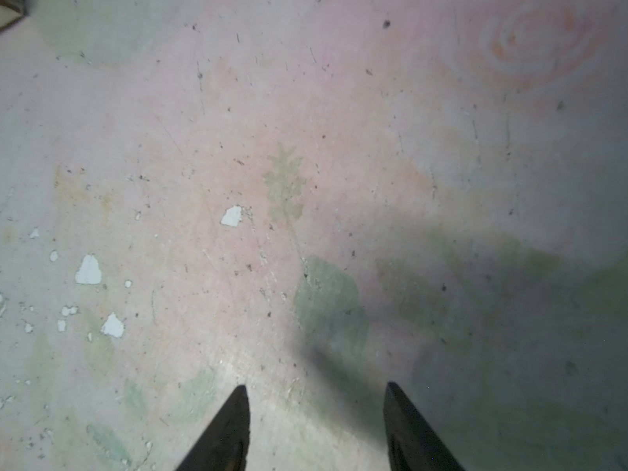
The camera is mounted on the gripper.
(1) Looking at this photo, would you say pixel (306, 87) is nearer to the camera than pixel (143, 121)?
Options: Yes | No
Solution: Yes
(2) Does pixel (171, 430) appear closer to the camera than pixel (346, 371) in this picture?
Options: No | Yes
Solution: No
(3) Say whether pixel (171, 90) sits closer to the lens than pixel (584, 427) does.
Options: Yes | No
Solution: No
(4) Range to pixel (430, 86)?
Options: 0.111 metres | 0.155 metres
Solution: 0.111 metres
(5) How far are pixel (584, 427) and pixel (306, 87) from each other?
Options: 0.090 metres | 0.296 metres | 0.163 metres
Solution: 0.163 metres
